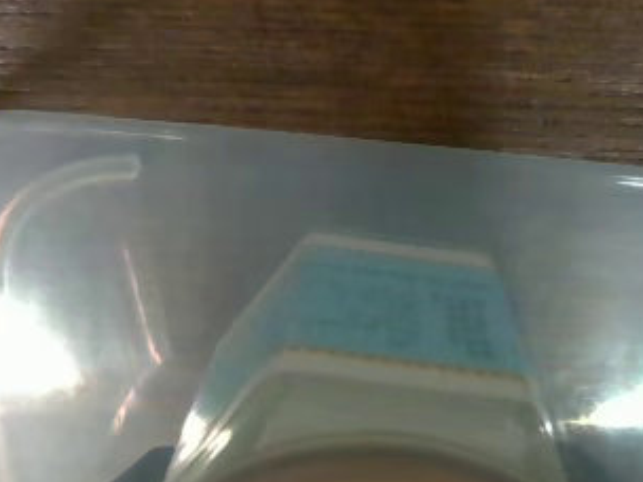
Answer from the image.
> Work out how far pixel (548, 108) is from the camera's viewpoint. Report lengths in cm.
around 9.2 centimetres
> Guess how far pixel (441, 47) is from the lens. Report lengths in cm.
around 8.9 centimetres
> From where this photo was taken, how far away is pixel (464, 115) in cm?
around 9.3 centimetres
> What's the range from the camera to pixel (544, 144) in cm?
around 9.4 centimetres
